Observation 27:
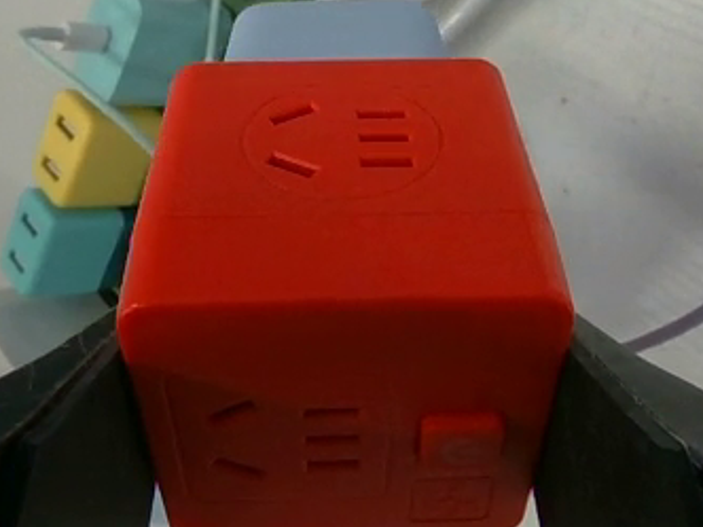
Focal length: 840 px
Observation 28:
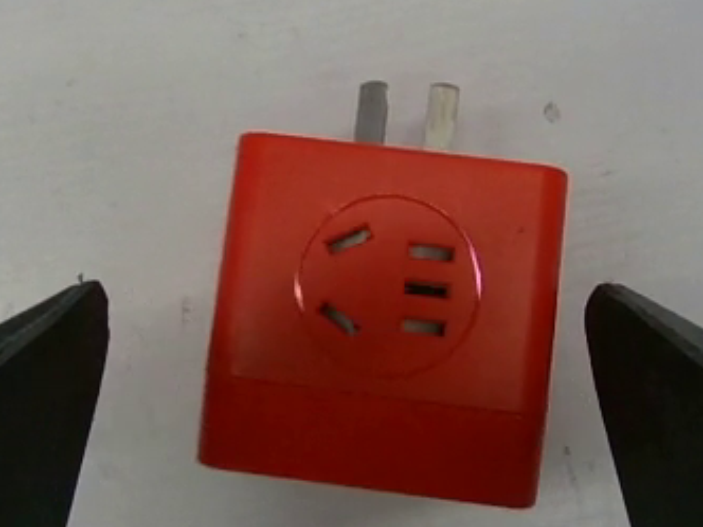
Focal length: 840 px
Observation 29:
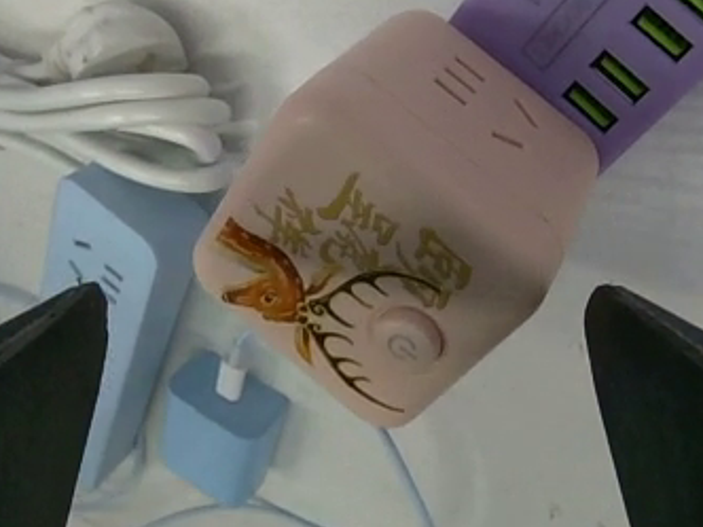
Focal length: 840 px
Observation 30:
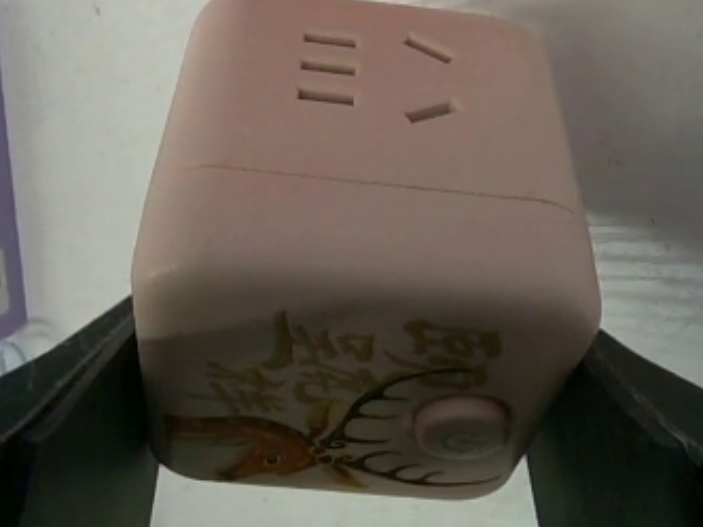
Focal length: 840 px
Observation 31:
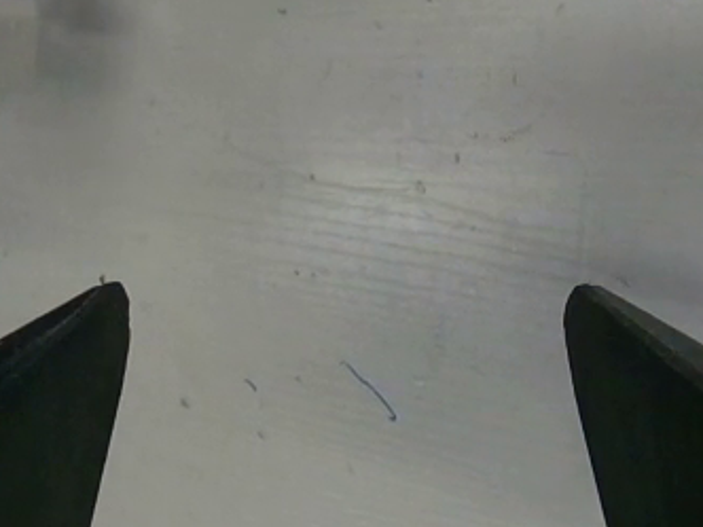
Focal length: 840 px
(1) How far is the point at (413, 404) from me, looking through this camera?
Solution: 25.1 centimetres
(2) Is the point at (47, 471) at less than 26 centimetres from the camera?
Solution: yes
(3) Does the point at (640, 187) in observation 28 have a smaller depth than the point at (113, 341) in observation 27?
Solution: no
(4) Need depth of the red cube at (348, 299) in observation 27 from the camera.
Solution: 10.5 centimetres
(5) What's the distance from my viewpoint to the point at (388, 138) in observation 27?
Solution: 12.4 centimetres
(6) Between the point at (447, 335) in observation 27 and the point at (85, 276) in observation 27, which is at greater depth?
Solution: the point at (85, 276) in observation 27
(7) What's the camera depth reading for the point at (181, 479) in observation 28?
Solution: 20.2 centimetres
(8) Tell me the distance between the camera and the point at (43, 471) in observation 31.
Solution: 11.1 centimetres
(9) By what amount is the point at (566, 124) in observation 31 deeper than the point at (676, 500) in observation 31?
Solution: 10.5 centimetres
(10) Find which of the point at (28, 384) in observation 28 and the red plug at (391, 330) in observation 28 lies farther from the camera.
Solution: the red plug at (391, 330) in observation 28
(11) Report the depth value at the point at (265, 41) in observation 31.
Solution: 24.0 centimetres
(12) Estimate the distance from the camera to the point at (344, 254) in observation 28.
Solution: 14.6 centimetres
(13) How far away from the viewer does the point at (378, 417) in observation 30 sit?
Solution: 11.7 centimetres
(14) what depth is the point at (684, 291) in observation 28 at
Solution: 20.2 centimetres
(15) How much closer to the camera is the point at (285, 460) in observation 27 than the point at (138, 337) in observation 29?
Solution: 16.0 centimetres
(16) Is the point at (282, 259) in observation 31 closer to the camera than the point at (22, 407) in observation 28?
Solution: no
